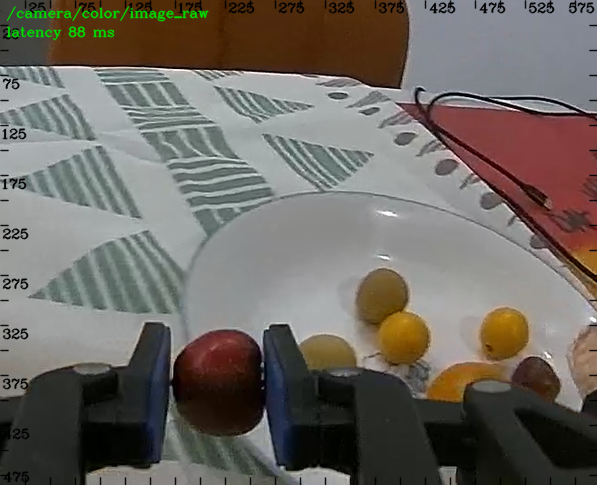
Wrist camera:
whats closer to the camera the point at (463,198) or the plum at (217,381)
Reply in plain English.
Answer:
Looks like the plum at (217,381).
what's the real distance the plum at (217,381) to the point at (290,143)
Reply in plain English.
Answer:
Just about 35.5 centimeters.
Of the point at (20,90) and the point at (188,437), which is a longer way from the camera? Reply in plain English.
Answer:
That would be the point at (20,90).
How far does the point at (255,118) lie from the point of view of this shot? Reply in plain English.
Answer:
48.2 centimeters, roughly.
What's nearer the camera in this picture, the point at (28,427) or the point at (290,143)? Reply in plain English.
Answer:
I'd say the point at (28,427).
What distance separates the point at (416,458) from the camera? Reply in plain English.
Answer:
Somewhere near 8.0 centimeters.
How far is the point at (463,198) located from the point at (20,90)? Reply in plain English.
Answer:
32.0 centimeters or so.
